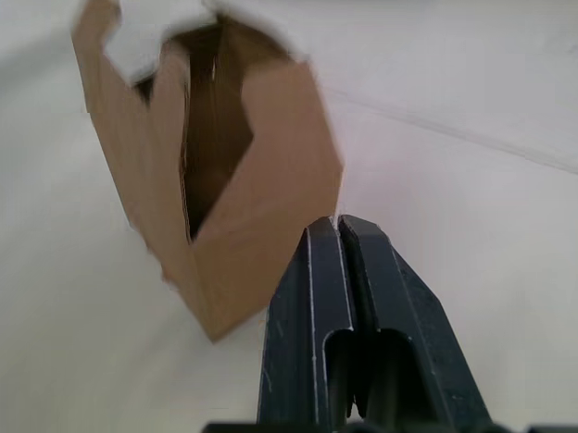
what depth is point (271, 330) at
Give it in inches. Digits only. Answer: 2.4
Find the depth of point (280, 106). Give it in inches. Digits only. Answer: 4.5
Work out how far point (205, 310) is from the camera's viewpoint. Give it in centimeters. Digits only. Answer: 14.3
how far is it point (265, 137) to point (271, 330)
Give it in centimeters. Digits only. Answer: 6.8
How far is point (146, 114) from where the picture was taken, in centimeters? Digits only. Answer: 11.2
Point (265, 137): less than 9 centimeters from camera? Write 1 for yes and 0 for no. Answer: 0
